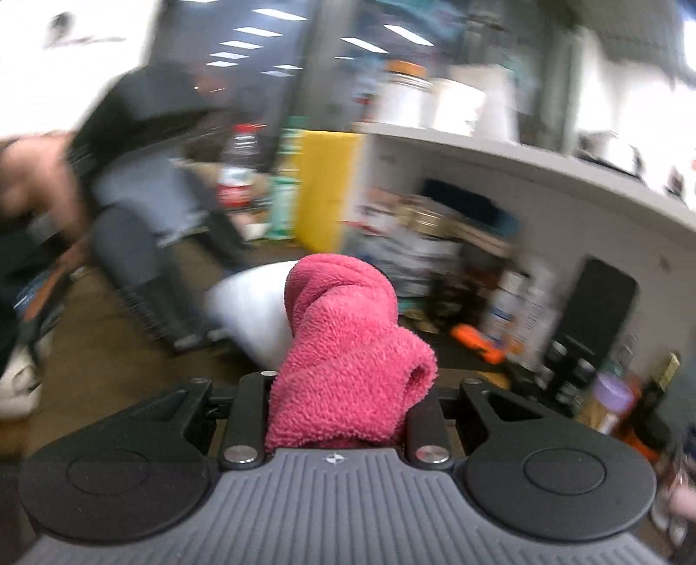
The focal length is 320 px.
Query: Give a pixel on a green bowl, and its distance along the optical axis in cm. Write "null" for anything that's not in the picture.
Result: null
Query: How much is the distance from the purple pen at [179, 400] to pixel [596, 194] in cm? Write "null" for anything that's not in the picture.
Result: null
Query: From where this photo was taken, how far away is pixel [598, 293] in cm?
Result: 22.8 cm
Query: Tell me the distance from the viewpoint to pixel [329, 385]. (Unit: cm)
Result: 6.4 cm
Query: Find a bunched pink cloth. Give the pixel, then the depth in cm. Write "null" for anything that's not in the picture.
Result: [348, 361], 6.9 cm
